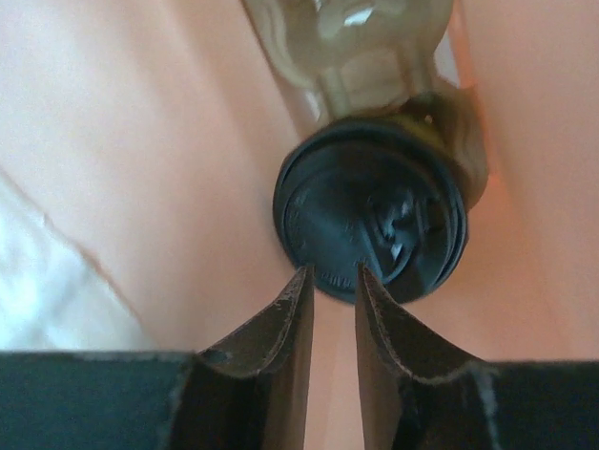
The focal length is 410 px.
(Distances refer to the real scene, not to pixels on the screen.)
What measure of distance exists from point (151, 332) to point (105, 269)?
0.05 meters

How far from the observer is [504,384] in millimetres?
30

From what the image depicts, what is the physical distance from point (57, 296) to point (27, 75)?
0.356ft

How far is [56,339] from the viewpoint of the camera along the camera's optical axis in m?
0.23

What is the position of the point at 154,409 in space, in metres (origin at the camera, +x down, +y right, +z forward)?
(0.014, -0.011, 0.032)

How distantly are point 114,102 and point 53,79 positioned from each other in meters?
0.03

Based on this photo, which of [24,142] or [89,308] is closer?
[24,142]

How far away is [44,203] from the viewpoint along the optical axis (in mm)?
215

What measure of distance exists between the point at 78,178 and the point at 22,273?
0.175 ft

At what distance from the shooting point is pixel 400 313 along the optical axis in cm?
9.6

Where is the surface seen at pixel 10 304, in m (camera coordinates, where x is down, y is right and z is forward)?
(0.039, -0.141, 0.214)

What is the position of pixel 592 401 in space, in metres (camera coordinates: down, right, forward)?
(0.013, 0.022, 0.029)

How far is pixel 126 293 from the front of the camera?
24.5 centimetres

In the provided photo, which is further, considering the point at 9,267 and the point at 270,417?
the point at 9,267

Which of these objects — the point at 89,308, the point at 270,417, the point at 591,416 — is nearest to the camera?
the point at 591,416

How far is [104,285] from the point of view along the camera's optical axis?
0.773 ft

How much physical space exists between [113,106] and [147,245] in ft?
0.26

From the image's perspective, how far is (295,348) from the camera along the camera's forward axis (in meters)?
0.08

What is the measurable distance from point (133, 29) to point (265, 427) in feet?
0.73

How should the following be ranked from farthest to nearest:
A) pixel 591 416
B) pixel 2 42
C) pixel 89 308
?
pixel 89 308, pixel 2 42, pixel 591 416

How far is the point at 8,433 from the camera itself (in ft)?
0.10

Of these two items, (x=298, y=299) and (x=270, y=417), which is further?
(x=298, y=299)

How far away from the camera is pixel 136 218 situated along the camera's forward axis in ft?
0.79
